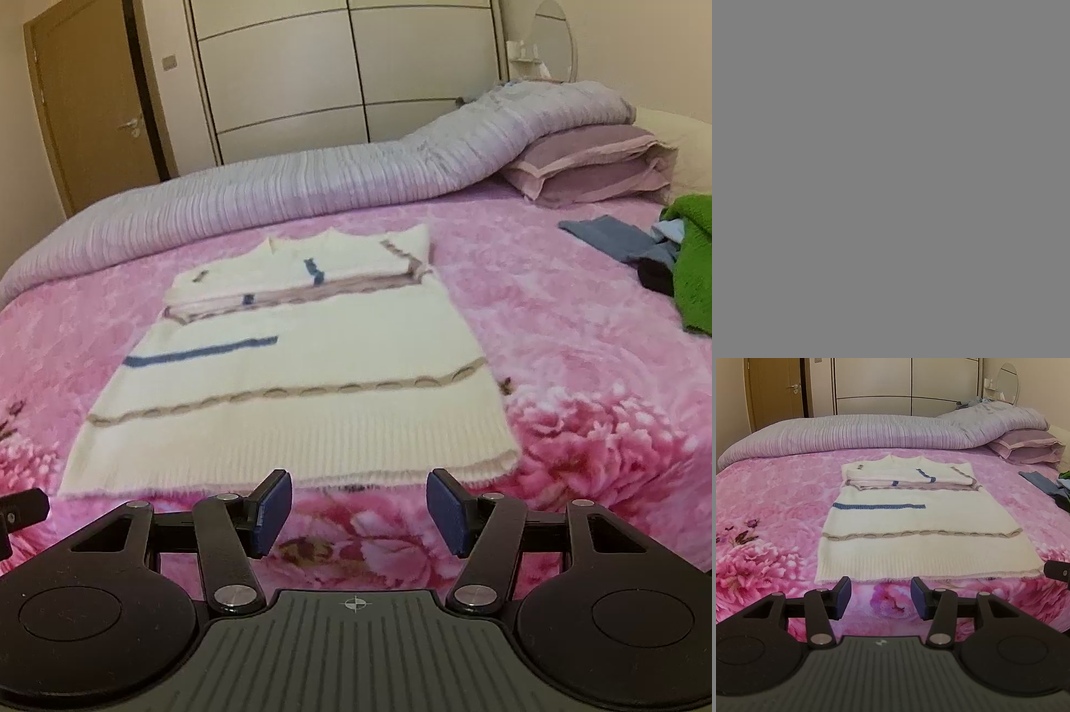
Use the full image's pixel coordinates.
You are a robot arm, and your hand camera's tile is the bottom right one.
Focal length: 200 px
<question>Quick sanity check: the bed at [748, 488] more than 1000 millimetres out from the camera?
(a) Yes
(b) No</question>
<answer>(b)</answer>
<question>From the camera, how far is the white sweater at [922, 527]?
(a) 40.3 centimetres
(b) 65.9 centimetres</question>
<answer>(a)</answer>
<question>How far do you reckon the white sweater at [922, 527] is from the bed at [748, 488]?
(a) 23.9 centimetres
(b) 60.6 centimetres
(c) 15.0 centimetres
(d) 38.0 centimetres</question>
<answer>(b)</answer>
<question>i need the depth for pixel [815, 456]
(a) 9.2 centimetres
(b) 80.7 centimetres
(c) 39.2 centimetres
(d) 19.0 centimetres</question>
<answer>(b)</answer>
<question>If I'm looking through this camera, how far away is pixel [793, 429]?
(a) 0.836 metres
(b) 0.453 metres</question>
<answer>(a)</answer>
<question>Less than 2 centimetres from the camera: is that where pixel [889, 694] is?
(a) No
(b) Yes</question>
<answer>(a)</answer>
